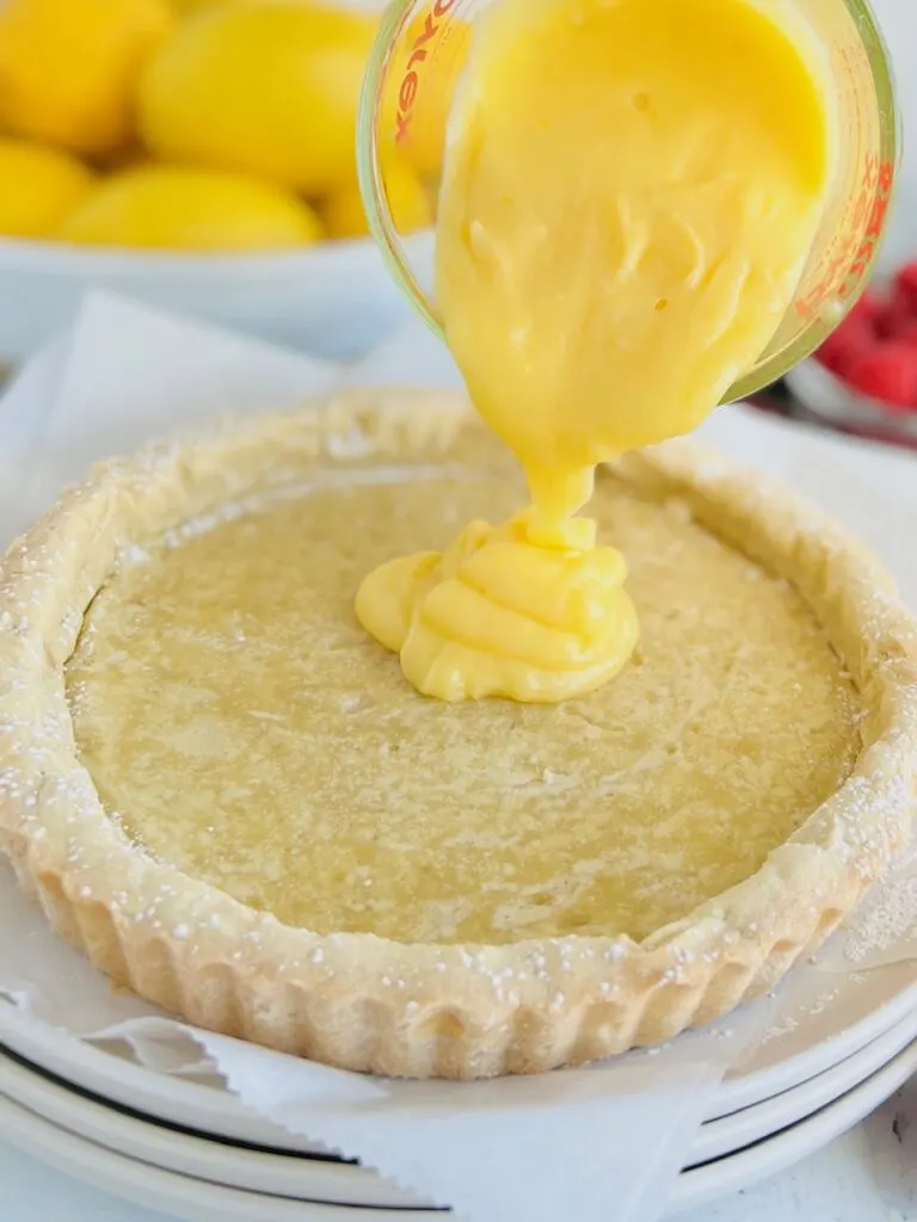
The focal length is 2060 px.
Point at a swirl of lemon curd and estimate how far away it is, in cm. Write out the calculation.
Pixel: (505, 613)
Edges: (358, 616), (634, 611)
Size in the image = √((634 - 358)² + (616 - 611)²) = 276 px
Physical size ≈ 7.1 cm
Depth = focal length × physical size / size in the image = 2060 × 7.1 / 276 = 53.0 cm
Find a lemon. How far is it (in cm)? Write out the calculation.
Pixel: (190, 211)
Edges: (74, 211), (314, 216)
Size in the image = √((314 - 74)² + (216 - 211)²) = 240 px
Physical size ≈ 7.9 cm
Depth = focal length × physical size / size in the image = 2060 × 7.9 / 240 = 67.8 cm
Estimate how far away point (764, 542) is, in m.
0.59
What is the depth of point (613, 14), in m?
0.49
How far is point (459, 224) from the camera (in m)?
0.51
